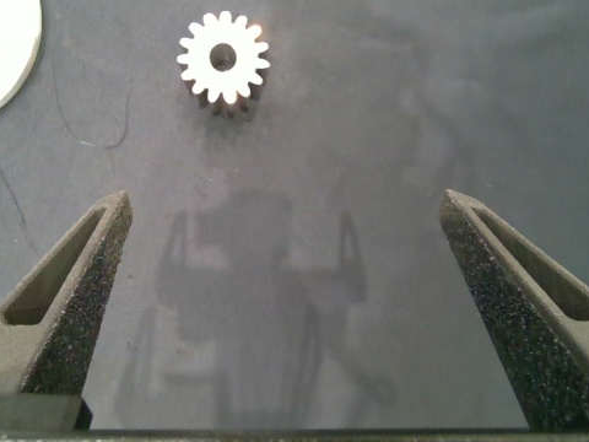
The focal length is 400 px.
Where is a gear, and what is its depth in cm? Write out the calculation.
Position in the image: (222, 63)
Edges: (183, 47), (263, 78)
Size in the image = √((263 − 183)² + (78 − 47)²) = 86 px
Physical size ≈ 4.7 cm
Depth = focal length × physical size ÷ size in the image = 400 × 4.7 ÷ 86 = 21.9 cm
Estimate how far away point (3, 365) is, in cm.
6.9
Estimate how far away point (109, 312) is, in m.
0.256
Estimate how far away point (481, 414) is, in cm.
26.0
